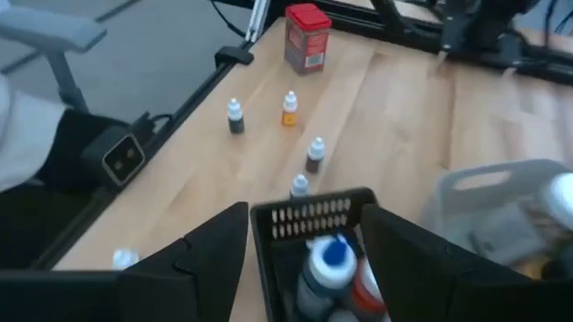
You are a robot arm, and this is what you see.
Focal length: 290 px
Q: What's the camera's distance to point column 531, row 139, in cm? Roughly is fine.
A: 40 centimeters
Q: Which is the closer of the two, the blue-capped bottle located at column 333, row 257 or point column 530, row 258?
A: the blue-capped bottle located at column 333, row 257
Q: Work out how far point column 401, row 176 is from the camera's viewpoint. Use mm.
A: 346 millimeters
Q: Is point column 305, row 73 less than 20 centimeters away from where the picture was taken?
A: no
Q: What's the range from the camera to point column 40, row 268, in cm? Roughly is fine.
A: 26 centimeters
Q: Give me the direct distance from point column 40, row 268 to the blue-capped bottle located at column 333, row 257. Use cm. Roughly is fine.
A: 27 centimeters
